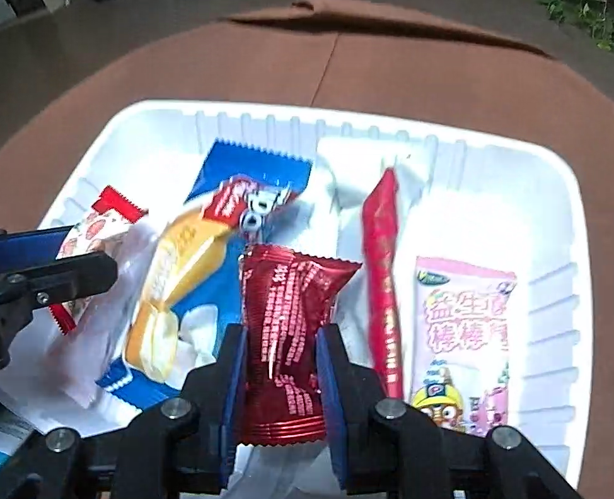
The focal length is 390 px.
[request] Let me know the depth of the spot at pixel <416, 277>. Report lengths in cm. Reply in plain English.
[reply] Looking through the camera, the spot at pixel <416, 277> is about 16.4 cm away.
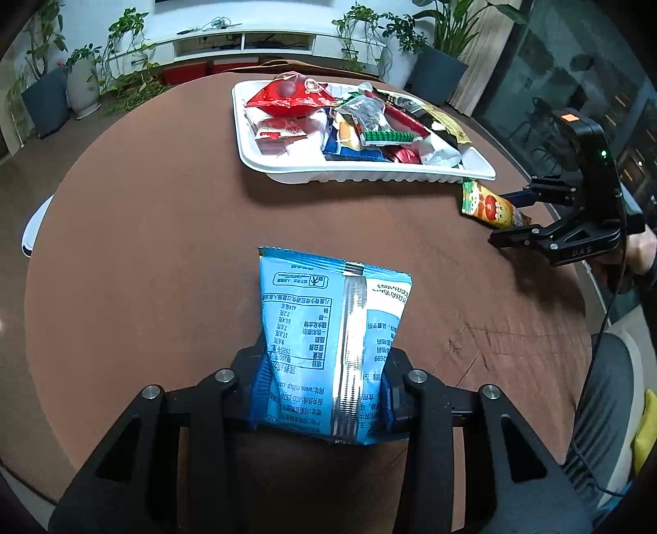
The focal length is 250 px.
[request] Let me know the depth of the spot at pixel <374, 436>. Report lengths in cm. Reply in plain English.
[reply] Looking through the camera, the spot at pixel <374, 436> is about 7.7 cm away.
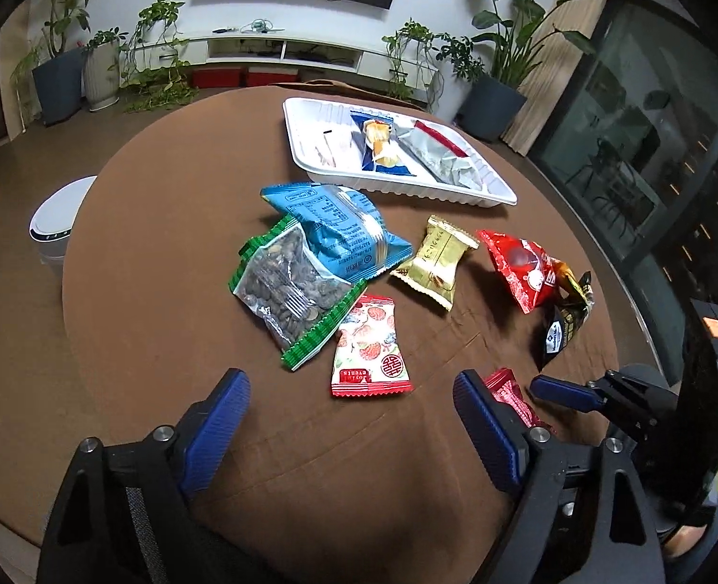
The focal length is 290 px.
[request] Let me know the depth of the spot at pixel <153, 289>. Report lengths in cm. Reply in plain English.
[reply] Looking through the camera, the spot at pixel <153, 289> is about 18.6 cm away.
